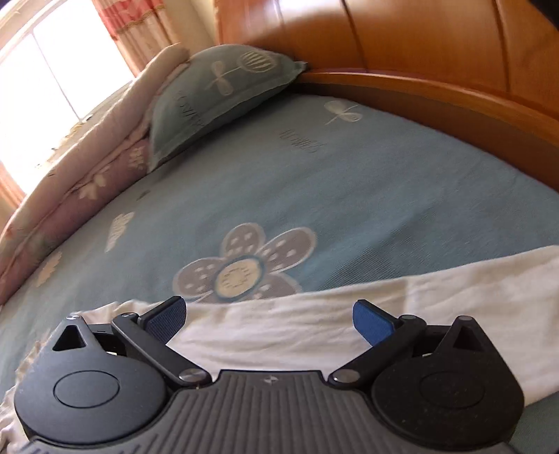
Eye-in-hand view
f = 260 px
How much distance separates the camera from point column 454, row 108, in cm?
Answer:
~22.4 centimetres
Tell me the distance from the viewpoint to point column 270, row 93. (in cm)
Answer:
~56.0 centimetres
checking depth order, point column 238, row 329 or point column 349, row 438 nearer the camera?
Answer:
Point column 349, row 438
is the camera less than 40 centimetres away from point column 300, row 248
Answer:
Yes
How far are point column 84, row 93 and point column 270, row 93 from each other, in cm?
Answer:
~224.9 centimetres
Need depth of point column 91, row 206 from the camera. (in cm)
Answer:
~67.1 centimetres
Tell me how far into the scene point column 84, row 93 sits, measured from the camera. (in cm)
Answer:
~163.9 centimetres
